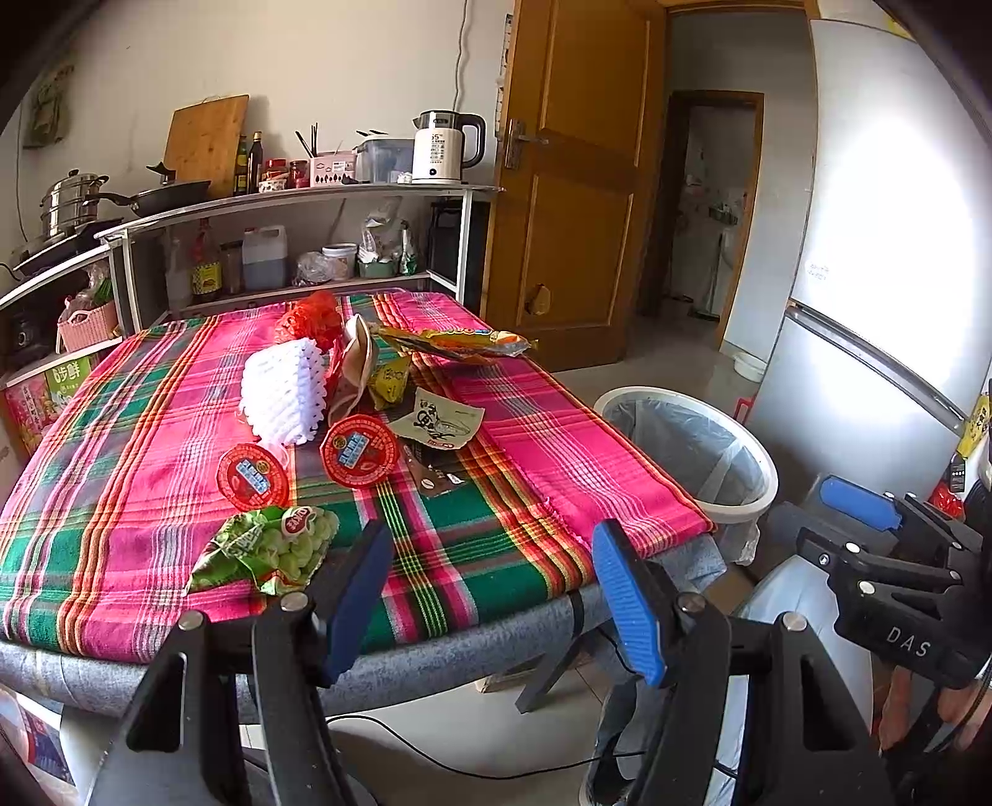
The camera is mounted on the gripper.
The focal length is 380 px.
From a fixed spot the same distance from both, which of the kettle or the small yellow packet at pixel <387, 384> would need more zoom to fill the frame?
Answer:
The small yellow packet.
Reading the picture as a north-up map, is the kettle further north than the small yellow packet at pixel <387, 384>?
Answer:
Yes.
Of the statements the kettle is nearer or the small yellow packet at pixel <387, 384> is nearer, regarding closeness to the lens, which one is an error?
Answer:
The kettle is nearer.
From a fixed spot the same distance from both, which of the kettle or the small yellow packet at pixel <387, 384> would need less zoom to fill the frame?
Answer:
The kettle.
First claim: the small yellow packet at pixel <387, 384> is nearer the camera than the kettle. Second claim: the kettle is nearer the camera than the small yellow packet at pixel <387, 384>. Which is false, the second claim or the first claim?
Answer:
The second claim.
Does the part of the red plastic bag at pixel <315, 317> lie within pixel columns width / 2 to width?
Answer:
No.
